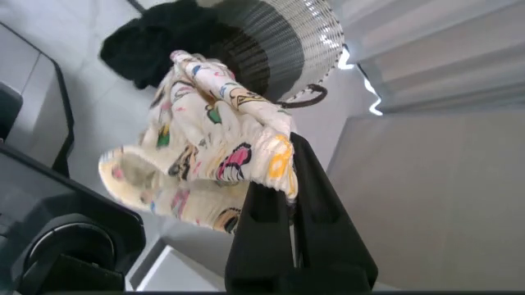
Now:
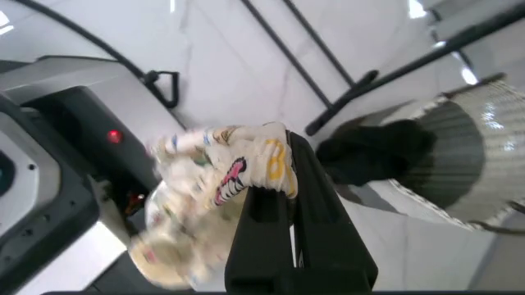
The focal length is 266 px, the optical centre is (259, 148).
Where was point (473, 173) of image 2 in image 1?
[296, 74]
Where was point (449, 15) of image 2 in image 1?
out of view
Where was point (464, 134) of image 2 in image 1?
[287, 39]
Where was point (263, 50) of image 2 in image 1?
out of view
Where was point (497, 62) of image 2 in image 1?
out of view
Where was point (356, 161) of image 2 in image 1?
[132, 49]
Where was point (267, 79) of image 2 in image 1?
out of view
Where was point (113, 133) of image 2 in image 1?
out of view
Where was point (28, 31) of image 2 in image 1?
out of view
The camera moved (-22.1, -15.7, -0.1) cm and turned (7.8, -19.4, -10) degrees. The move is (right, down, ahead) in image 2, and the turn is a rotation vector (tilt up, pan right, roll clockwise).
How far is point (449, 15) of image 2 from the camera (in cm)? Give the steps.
In image 1: out of view, so can't triangulate
Depth ~ 114.9 cm
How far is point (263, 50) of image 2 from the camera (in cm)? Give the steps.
In image 1: out of view, so can't triangulate
Depth ~ 96.1 cm
